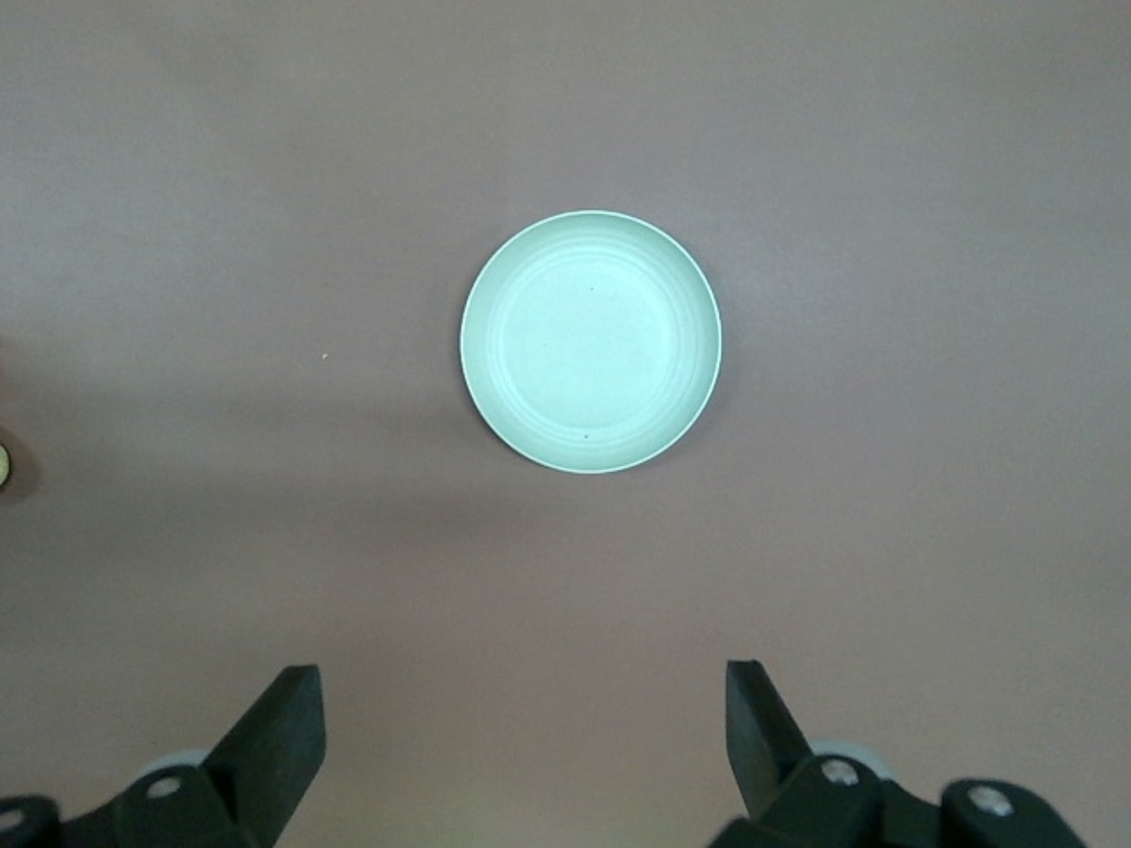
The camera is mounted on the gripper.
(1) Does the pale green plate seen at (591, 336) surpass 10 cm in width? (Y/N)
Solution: Y.
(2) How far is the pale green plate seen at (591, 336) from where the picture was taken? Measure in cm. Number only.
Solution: 60.9
